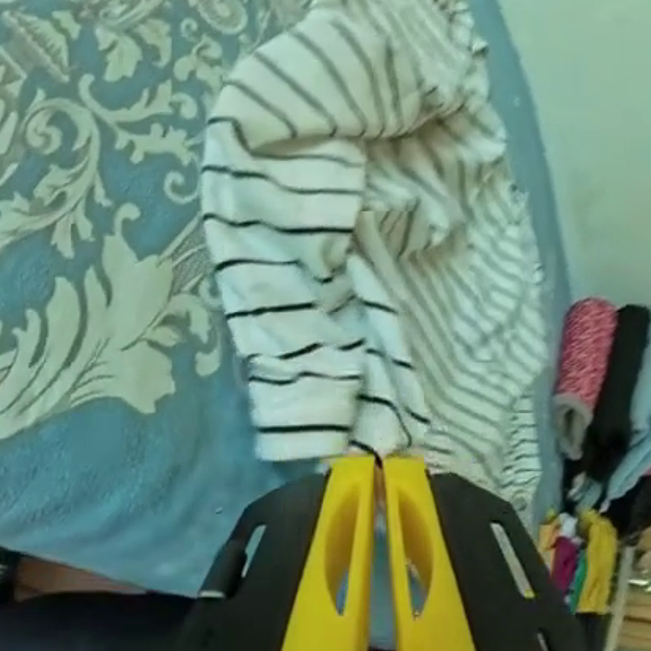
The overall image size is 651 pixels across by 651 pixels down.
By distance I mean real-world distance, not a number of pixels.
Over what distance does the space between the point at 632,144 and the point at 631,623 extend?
5.355ft

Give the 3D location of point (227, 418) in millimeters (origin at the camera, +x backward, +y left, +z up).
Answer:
(-219, 50, -44)

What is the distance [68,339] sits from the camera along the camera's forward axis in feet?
0.549

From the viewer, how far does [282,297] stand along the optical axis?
9.50 inches

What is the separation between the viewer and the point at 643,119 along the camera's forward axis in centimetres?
83.1

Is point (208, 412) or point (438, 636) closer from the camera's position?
point (438, 636)

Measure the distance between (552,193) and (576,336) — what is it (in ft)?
1.233

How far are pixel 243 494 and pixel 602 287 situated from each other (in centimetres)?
136.0

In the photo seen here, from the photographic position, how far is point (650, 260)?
1080 mm

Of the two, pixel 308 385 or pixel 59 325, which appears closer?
pixel 59 325

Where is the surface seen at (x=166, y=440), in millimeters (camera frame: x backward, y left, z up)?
(-191, 73, -48)

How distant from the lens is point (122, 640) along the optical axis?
22.9 cm

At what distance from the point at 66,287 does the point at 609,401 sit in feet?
3.653

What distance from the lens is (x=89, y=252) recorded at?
181 mm

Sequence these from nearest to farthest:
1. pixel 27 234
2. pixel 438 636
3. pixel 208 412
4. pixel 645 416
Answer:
pixel 438 636
pixel 27 234
pixel 208 412
pixel 645 416

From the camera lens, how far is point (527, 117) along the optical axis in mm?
867

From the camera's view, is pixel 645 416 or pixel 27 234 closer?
pixel 27 234

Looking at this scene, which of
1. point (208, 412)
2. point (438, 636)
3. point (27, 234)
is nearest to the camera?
point (438, 636)

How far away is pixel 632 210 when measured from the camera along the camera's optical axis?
1.007 meters

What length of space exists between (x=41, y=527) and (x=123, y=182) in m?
0.155

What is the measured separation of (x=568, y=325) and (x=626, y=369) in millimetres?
205

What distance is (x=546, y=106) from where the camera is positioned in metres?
0.932

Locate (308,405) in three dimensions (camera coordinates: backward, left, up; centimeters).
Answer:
(-23.1, 0.9, -4.1)
